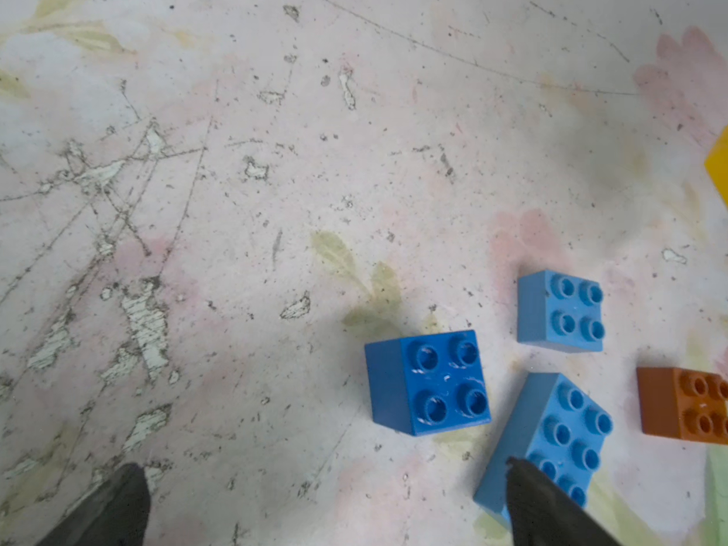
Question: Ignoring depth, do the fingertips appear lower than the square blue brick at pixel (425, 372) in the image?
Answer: Yes.

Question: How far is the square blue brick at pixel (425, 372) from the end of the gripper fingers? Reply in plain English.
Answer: About 5.6 centimetres straight-line.

